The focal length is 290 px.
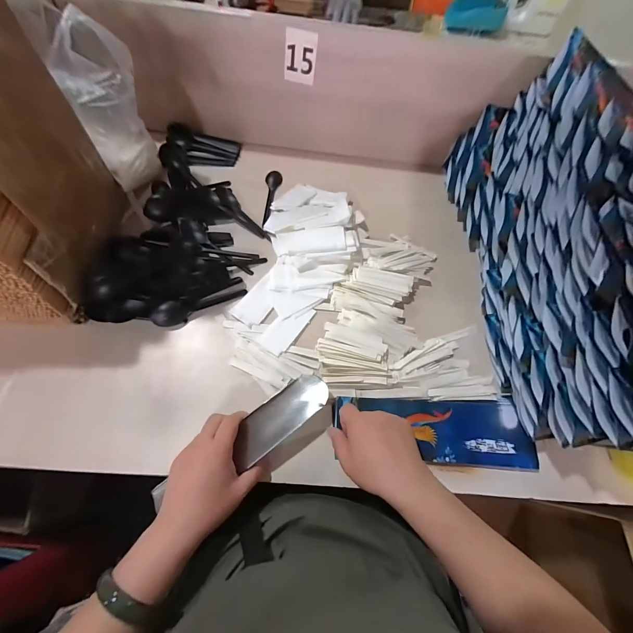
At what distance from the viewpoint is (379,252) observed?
0.509 m

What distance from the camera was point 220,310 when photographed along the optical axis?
1.525 ft

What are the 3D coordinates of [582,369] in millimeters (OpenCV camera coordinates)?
(299, 60, 330)

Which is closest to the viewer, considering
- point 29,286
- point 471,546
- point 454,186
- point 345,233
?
point 471,546

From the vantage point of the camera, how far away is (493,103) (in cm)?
49.6

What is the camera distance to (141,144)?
501 millimetres

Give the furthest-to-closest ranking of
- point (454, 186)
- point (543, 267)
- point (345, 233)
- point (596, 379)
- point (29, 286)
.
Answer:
point (454, 186), point (345, 233), point (543, 267), point (29, 286), point (596, 379)

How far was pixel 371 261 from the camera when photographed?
0.497m

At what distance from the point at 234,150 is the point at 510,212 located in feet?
1.677

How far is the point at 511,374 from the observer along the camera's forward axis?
0.420m

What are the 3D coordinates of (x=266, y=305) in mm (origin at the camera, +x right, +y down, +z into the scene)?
(-80, -17, 471)

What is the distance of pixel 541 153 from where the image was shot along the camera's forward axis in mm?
422

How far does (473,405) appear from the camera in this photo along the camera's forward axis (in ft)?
1.396

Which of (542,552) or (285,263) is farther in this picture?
(542,552)

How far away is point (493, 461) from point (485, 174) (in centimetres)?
45.3

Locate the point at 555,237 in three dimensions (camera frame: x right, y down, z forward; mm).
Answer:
(315, -105, 387)

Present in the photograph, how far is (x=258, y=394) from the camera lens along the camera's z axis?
0.429m

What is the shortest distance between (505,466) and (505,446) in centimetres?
2.5

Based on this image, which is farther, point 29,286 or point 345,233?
point 345,233

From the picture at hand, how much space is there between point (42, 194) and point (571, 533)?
1.298 m

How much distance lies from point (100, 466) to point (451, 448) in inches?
18.55

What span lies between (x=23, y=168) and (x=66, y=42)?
6.37 inches

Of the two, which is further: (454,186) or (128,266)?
(454,186)
